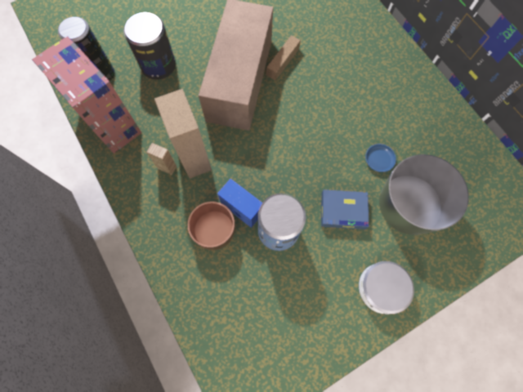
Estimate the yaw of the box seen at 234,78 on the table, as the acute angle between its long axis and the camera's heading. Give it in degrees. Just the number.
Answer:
10
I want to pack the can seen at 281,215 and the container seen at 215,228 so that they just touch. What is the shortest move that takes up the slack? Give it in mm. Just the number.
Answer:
40
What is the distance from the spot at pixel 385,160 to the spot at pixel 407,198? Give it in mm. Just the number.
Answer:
83
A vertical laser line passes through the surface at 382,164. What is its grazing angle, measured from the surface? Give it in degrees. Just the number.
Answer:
89
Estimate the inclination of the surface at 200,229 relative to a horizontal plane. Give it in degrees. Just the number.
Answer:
0
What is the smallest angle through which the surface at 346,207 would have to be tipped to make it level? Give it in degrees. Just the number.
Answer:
0
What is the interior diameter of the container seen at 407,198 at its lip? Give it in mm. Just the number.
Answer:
128
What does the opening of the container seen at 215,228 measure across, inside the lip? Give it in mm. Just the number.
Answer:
74
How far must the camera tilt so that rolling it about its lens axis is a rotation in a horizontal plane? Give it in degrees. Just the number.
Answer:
18
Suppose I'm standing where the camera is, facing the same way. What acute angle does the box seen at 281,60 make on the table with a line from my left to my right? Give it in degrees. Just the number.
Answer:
57
